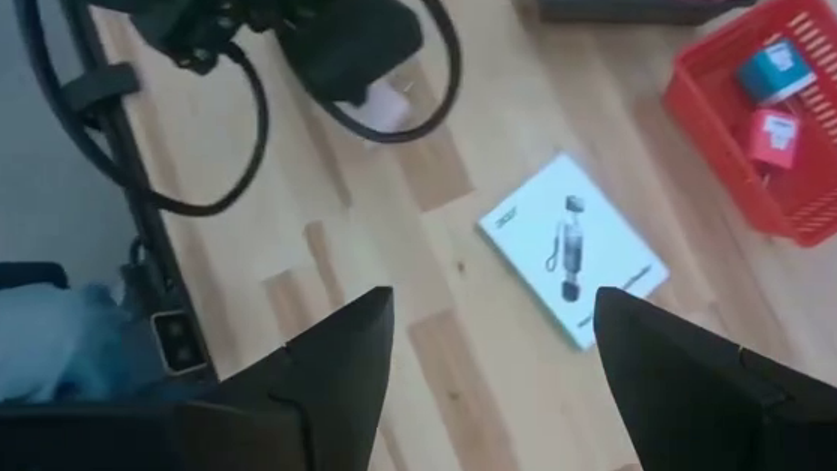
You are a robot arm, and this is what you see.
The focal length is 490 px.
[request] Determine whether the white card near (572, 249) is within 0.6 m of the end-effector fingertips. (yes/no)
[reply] Yes
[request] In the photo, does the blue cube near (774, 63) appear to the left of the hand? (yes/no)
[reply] No
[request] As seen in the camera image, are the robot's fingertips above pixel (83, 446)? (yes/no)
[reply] Yes
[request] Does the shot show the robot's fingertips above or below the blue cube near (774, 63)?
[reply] Below
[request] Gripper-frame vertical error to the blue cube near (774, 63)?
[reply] Up 0.039 m
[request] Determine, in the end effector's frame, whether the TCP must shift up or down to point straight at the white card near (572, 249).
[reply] Down
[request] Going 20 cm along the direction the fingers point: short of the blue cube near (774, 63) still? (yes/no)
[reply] Yes
